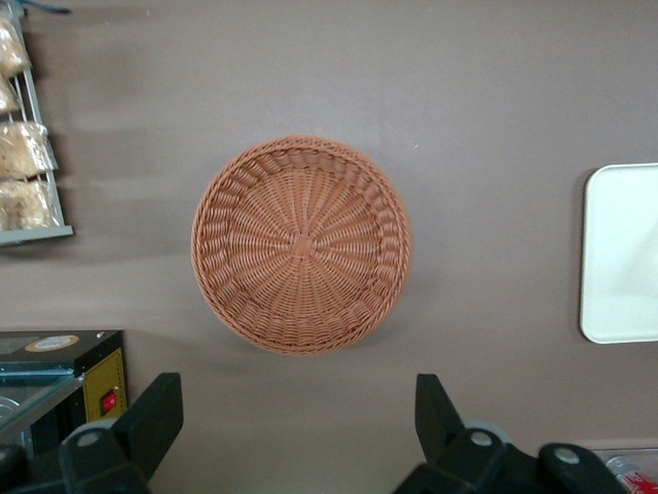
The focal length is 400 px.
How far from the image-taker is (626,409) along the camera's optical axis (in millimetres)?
622

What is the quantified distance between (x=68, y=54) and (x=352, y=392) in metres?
0.633

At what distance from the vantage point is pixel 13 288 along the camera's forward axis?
0.590 m

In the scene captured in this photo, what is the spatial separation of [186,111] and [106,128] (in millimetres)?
117

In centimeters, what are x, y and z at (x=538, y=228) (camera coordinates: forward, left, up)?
(58.4, -30.4, 3.4)

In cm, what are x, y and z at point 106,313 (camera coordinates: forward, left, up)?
(59.6, 33.9, -9.2)

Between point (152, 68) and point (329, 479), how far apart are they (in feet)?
2.196

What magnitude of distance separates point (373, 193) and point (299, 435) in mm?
391

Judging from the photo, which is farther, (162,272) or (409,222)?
(162,272)

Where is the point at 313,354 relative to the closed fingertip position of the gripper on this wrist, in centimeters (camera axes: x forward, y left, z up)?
(38.4, 1.4, -8.8)

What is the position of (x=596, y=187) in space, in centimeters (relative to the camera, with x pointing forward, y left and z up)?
(57.5, -38.5, 9.4)

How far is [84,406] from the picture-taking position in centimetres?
49.2

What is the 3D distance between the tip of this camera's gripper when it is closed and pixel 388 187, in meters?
0.390

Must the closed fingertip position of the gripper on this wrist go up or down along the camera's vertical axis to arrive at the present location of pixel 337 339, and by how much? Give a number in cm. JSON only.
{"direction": "down", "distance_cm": 6.8}

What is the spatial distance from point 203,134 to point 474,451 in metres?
0.556

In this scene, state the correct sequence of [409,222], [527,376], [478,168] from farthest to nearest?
[527,376]
[478,168]
[409,222]

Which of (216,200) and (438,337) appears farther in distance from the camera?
(438,337)

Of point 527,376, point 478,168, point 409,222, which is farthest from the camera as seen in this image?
point 527,376

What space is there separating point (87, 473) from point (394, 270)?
0.474 metres

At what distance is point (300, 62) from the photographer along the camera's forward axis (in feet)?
1.808

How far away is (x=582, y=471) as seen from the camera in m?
0.090

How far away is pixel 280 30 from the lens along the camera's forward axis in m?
0.546

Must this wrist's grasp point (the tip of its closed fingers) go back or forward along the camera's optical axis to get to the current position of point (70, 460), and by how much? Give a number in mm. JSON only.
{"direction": "back", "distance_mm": 65}

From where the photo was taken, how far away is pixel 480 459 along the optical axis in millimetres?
96

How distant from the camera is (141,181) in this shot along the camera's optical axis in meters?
0.571

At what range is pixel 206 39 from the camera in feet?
1.794

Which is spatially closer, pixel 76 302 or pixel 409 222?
pixel 409 222
